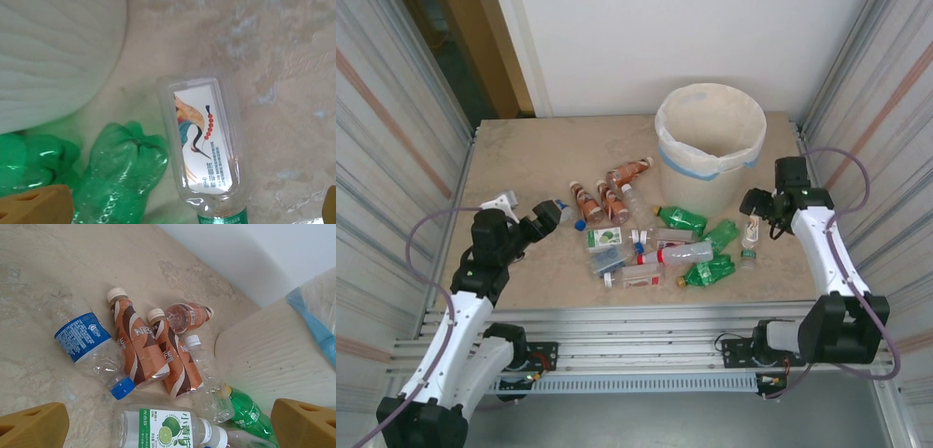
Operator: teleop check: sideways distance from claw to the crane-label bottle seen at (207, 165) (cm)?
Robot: right: 0.7
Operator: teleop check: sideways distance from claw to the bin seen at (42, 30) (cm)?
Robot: left: 8.5
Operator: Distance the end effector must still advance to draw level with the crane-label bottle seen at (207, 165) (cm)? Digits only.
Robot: 7.6
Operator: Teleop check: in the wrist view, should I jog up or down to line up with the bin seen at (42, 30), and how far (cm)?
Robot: up: 4.2
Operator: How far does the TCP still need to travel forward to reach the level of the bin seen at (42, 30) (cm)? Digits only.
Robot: 7.7
